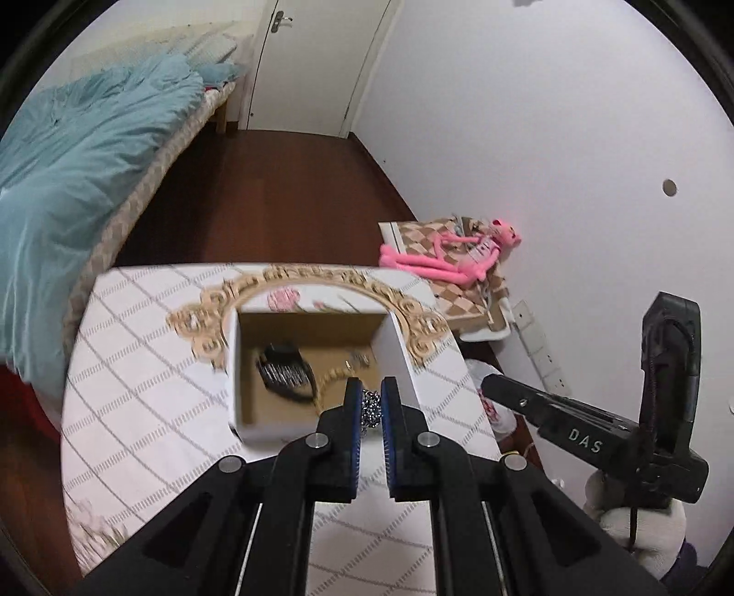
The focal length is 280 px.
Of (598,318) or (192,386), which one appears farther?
(598,318)

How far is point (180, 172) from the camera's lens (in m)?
1.18

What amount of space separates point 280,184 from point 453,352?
134.3cm

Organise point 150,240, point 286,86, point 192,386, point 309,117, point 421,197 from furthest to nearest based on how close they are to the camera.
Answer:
point 309,117 > point 286,86 > point 421,197 > point 150,240 > point 192,386

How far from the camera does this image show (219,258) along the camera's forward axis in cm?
93.1

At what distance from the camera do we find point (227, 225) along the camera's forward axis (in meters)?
1.05

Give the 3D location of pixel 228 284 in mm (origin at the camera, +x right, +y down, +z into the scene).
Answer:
(-196, -37, 358)

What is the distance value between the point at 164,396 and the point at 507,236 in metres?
0.94

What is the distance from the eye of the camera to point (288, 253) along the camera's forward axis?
1.06 meters

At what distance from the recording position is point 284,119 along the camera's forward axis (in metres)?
1.79

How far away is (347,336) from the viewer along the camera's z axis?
34.4 centimetres

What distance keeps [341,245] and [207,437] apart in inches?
41.23

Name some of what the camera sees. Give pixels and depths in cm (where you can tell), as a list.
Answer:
- bed [68,184]
- table [151,413]: 22.2 cm
- beaded bracelet [334,378]
- box [271,428]: 21.1 cm
- dark oval case [285,372]: 29.7 cm
- silver chain [370,411]

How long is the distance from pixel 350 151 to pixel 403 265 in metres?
1.57

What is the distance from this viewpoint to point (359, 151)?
1.93 metres

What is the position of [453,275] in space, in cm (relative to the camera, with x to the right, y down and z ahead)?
(27.5, -11.6, 88.6)

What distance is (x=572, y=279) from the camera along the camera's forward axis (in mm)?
653

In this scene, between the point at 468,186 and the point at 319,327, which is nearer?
the point at 319,327
